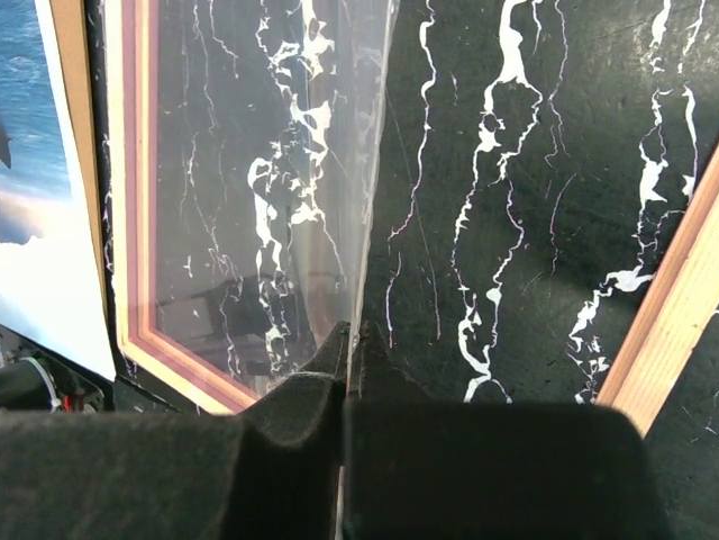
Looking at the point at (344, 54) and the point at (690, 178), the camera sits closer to the point at (690, 178).
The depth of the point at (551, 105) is 188mm.
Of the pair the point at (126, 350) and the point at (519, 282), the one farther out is the point at (126, 350).
